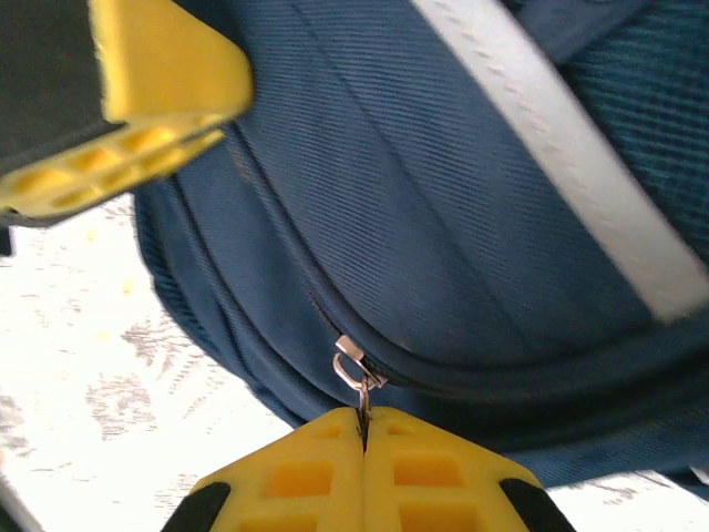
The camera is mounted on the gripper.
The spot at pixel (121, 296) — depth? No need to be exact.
31 cm

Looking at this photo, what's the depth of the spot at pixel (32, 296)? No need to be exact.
35 cm

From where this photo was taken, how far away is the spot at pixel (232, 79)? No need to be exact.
11 cm

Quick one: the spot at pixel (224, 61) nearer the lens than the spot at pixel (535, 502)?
No

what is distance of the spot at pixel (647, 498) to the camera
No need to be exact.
19 cm

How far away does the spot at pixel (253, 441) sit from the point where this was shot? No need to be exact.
26 cm

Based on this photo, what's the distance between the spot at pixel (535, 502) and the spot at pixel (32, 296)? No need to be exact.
41 cm

